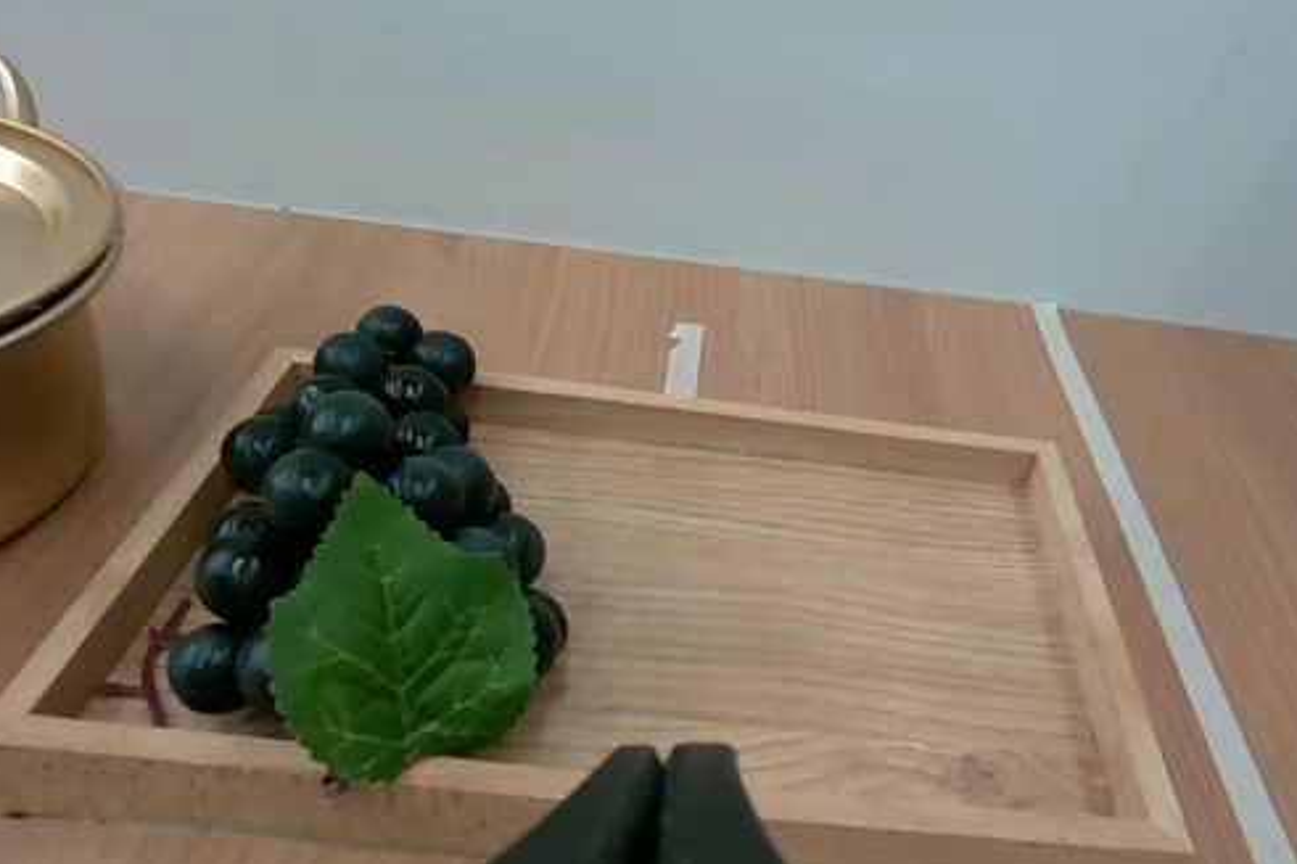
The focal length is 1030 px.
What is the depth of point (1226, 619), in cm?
32.8
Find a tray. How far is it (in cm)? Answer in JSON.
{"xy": [812, 593], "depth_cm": 29.7}
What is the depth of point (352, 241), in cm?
44.2
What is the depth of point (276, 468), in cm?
22.3
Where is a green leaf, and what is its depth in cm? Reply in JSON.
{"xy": [402, 635], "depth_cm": 21.2}
